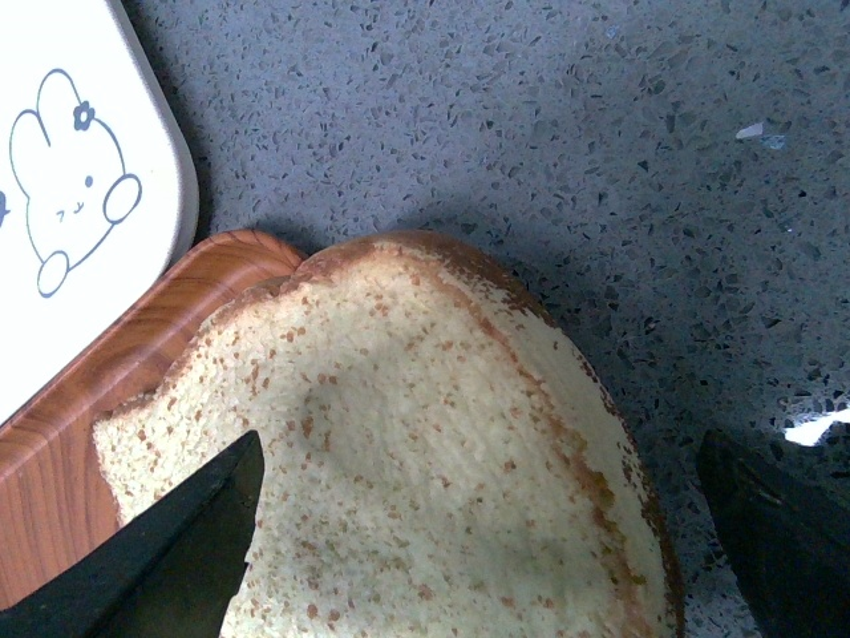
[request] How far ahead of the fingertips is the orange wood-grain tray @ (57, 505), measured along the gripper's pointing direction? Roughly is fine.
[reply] 2 in
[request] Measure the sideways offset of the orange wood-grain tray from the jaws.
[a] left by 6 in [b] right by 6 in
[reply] a
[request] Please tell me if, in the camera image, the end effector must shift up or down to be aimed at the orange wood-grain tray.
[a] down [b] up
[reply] a
